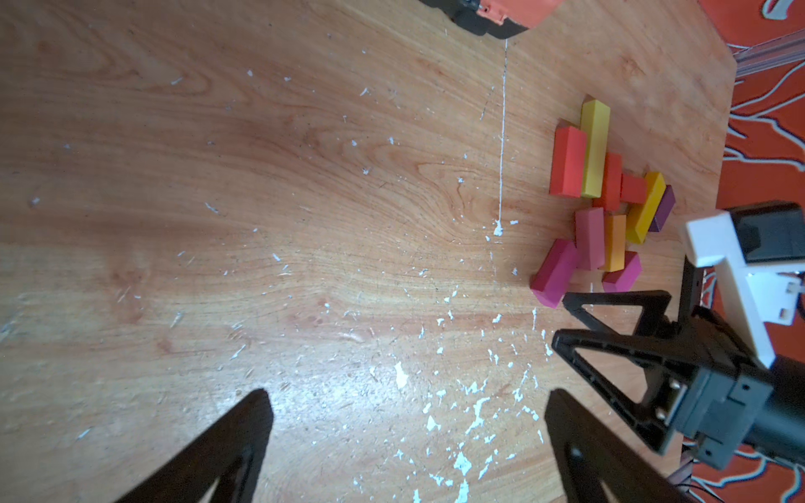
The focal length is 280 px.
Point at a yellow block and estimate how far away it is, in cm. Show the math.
Location: (641, 212)
Opposite edges: (630, 241), (658, 173)
Span in pixels = sqrt((658 - 630)^2 + (241 - 173)^2) = 74 px
Real span: about 9.2 cm
Depth = focal length * real span / span in pixels = 280 * 9.2 / 74 = 34.8 cm
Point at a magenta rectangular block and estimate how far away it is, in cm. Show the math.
Location: (549, 283)
Opposite edges: (539, 300), (573, 242)
Span in pixels = sqrt((573 - 539)^2 + (300 - 242)^2) = 67 px
Real span: about 6.6 cm
Depth = focal length * real span / span in pixels = 280 * 6.6 / 67 = 27.6 cm
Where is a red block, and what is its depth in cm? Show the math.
Location: (571, 138)
Opposite edges: (553, 159), (584, 163)
Span in pixels = sqrt((584 - 553)^2 + (163 - 159)^2) = 31 px
Real span: about 3.2 cm
Depth = focal length * real span / span in pixels = 280 * 3.2 / 31 = 28.9 cm
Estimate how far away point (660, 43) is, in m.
0.366
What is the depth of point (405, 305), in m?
0.207
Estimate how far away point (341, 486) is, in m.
0.192
